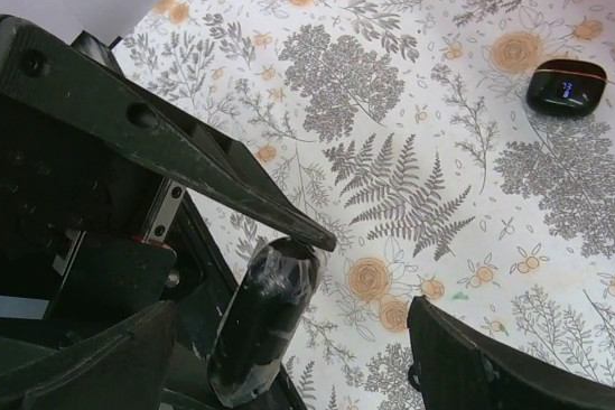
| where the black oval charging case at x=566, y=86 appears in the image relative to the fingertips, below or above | above |
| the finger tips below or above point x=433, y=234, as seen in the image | below |
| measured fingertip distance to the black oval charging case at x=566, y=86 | 32.7 centimeters |
